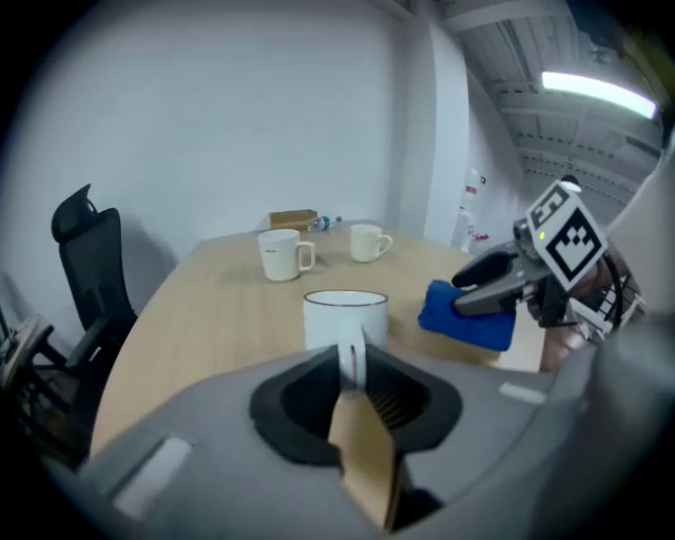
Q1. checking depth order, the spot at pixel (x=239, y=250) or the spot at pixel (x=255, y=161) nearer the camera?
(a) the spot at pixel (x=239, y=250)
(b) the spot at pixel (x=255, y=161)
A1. a

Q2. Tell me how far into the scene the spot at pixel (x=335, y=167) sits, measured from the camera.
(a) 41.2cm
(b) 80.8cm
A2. b

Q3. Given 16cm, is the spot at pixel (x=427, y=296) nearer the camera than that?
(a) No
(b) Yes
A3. a

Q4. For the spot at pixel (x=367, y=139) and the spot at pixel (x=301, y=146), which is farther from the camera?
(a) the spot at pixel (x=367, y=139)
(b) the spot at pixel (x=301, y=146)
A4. a

